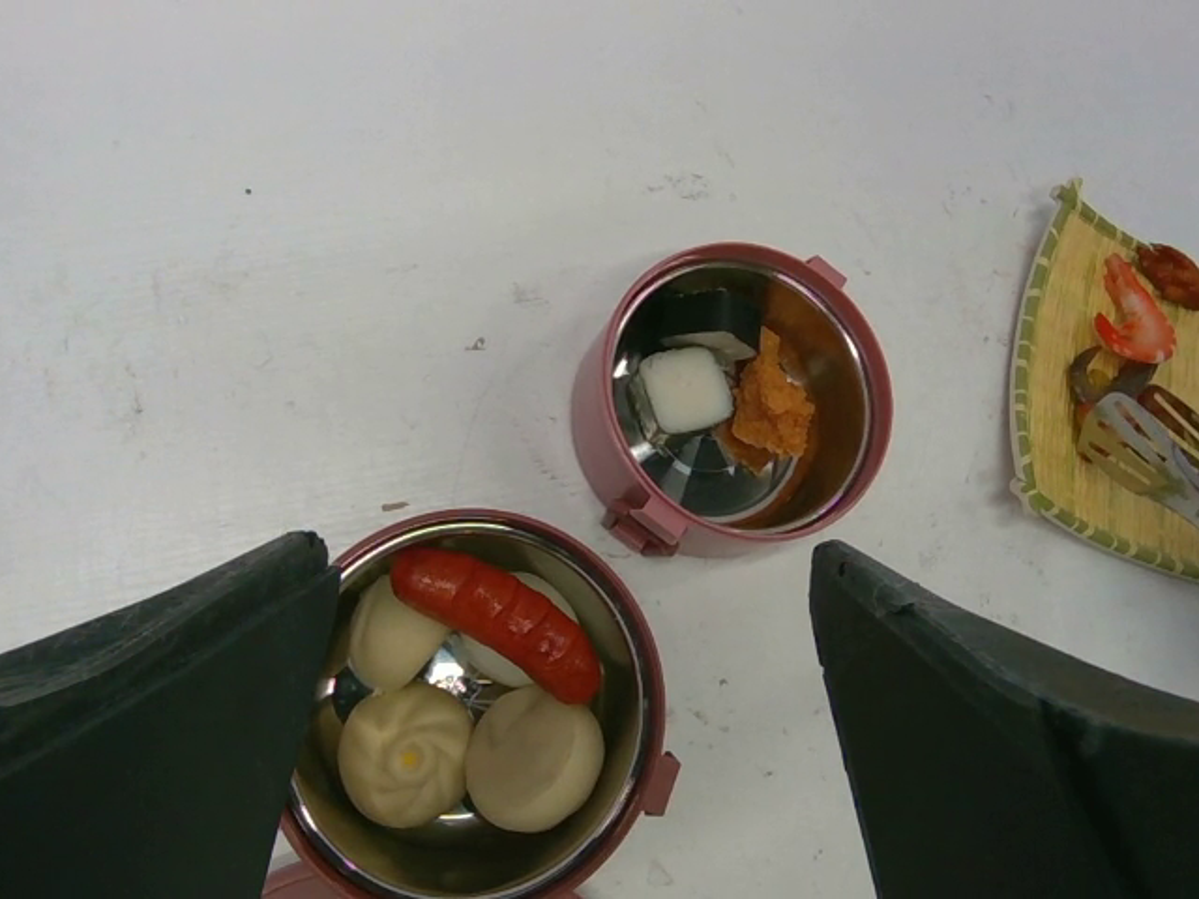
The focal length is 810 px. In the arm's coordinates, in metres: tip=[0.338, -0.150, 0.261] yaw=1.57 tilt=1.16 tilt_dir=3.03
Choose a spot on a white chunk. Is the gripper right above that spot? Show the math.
White chunk: at (679, 373)
Where the gripper would land: (474, 612)
Error right in the picture ≈ 0.100 m
Error up in the picture ≈ 0.122 m
Picture right, in the arm's axes = (cos(yaw), sin(yaw)) = (cos(1.57), sin(1.57)) = (0.001, 1.000)
Picture up, in the arm's axes = (-sin(yaw), cos(yaw)) = (-1.000, 0.001)
Move = error right × picture right + error up × picture up = 0.100 × (0.001, 1.000) + 0.122 × (-1.000, 0.001) = (-0.122, 0.100) m
New position = tip + move = (0.338, -0.150) + (-0.122, 0.100) = (0.216, -0.050) m
Distance to move = √((-0.122)² + 0.100²) = 0.158 m
Lined up (within 0.02 m)? 0.158 ≥ 0.02, so no
